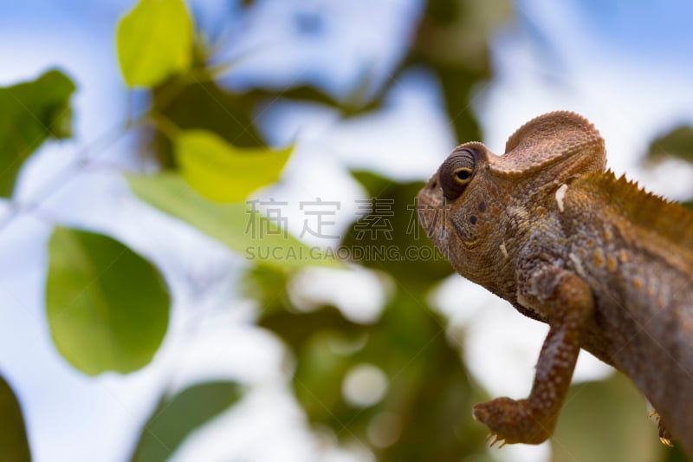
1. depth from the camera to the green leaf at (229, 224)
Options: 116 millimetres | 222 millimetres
222 millimetres
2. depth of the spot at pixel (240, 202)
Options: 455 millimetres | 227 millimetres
227 millimetres
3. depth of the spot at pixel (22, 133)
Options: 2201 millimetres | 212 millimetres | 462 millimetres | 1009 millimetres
212 millimetres
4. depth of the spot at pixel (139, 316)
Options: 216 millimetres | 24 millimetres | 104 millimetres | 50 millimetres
216 millimetres
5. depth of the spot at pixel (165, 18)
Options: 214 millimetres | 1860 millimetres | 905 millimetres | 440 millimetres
214 millimetres
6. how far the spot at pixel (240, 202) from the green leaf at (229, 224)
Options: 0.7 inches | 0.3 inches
0.3 inches
